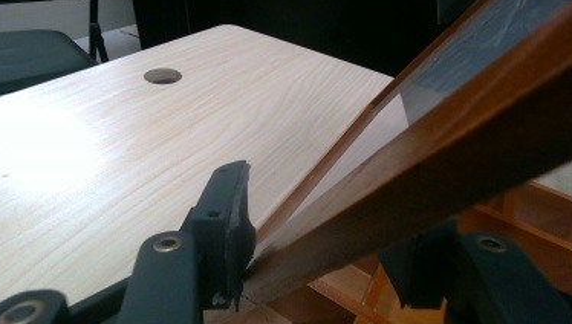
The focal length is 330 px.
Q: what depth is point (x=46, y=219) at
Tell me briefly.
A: 24.5 cm.
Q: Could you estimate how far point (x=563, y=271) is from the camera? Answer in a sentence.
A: Its depth is about 23.2 cm.
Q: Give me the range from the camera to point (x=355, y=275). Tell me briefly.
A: Depth: 24.9 cm.
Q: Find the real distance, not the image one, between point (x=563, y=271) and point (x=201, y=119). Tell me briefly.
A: Looks like 34.5 cm.
